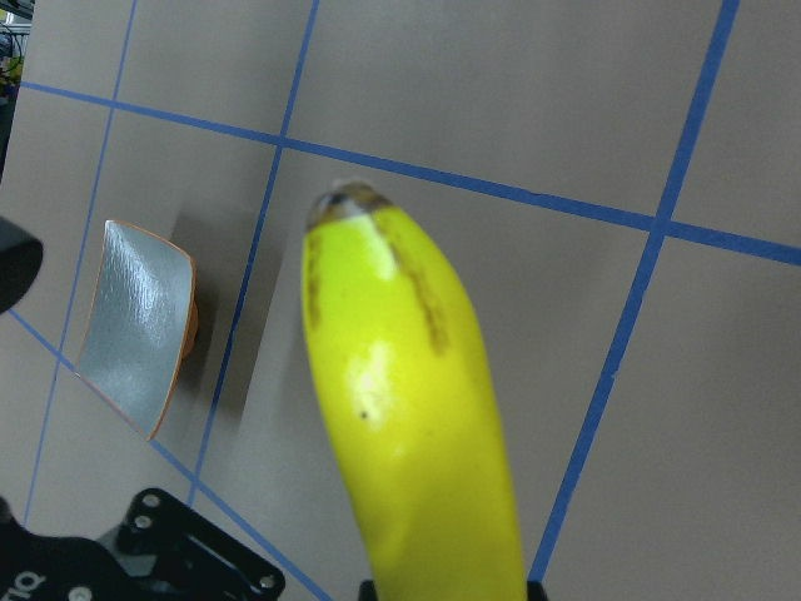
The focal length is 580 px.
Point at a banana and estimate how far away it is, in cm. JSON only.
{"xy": [402, 376], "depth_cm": 12.5}
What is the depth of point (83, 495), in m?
0.846
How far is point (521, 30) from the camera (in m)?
0.452
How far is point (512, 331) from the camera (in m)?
0.441
